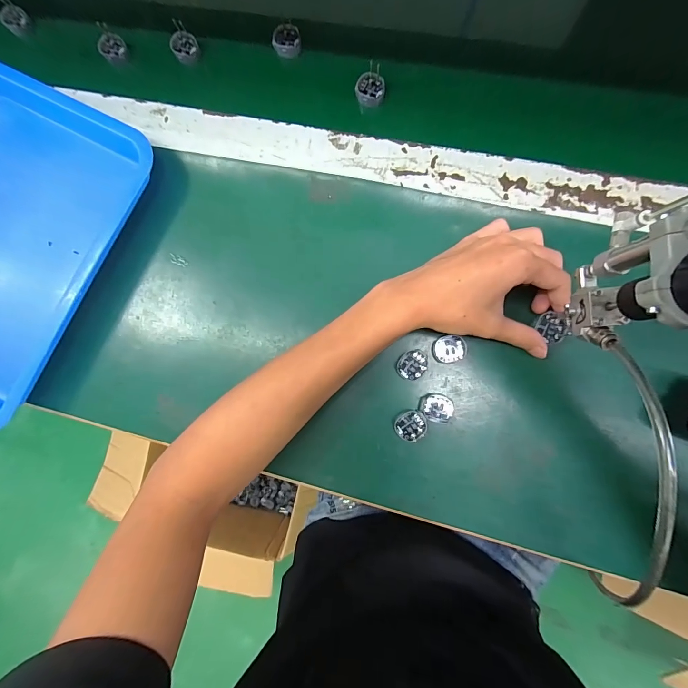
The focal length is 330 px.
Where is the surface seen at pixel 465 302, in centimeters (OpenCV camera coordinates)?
(9.4, -3.2, 25.9)

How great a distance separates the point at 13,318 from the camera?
393 millimetres

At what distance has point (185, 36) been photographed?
36.5 cm

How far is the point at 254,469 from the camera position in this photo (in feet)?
0.926

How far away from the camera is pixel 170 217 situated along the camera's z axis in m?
0.351

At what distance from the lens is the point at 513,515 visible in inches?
11.30

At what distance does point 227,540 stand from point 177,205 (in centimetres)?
80.5

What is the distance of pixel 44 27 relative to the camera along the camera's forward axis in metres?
0.419

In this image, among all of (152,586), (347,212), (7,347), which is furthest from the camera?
(7,347)

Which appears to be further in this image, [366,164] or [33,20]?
[33,20]

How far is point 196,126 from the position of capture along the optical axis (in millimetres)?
355

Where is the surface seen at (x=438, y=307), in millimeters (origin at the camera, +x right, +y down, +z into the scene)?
(74, -29, 261)

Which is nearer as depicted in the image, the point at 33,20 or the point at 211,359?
the point at 211,359

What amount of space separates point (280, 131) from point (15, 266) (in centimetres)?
33.8

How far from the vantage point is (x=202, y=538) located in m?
0.250

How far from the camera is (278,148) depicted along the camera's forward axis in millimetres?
342

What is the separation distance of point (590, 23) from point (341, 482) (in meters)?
0.771

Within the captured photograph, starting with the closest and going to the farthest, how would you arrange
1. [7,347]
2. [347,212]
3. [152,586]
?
1. [152,586]
2. [347,212]
3. [7,347]

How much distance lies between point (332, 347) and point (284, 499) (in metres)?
0.904

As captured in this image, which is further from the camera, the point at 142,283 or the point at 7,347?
the point at 7,347

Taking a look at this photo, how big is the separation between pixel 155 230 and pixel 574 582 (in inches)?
54.64

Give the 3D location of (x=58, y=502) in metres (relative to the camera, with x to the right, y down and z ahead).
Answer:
(-1.146, 0.637, 1.341)

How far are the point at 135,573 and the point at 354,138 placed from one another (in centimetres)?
39.5
